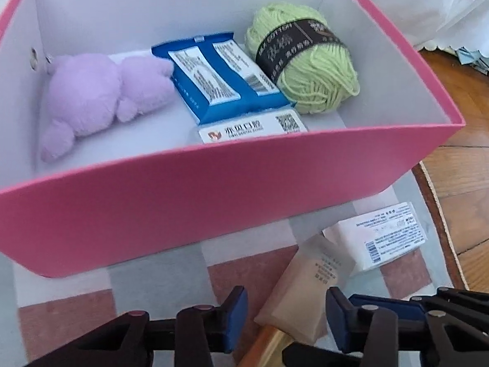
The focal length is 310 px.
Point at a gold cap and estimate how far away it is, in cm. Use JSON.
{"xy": [266, 354], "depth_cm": 16.3}
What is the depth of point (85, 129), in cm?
17.1
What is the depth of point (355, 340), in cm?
10.0
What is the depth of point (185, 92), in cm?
21.6
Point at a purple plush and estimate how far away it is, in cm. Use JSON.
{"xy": [95, 98], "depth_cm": 16.4}
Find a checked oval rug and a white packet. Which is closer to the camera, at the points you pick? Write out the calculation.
Checked oval rug: pixel (74, 309), depth ≈ 15.0 cm
White packet: pixel (380, 240), depth ≈ 22.0 cm
Compare the depths: 15.0 < 22.0
Answer: checked oval rug
